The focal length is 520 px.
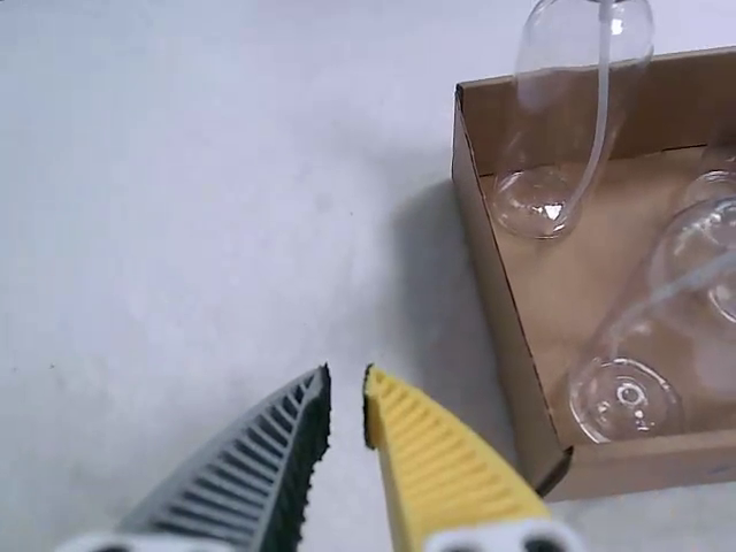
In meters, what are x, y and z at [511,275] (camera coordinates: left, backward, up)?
(-0.065, -0.224, -0.003)

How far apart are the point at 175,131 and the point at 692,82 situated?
0.246m

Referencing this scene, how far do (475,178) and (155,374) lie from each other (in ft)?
0.498

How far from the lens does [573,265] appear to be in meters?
0.224

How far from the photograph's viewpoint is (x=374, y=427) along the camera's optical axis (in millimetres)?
129

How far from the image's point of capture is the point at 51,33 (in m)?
0.325

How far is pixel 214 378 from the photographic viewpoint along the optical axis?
21.7 centimetres

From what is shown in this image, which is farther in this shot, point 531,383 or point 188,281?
point 188,281

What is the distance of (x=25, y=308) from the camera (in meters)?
0.232

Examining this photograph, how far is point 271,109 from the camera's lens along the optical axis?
28.2 cm

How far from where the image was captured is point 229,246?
0.794ft

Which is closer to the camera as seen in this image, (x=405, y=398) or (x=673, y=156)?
(x=405, y=398)

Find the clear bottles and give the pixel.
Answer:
(541, 194)

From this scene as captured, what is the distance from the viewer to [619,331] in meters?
0.210

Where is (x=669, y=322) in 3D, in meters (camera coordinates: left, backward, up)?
(-0.124, -0.209, -0.021)

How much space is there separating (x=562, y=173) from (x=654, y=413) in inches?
4.05

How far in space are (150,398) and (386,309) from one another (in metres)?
0.104

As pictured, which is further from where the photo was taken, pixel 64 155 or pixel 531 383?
pixel 64 155
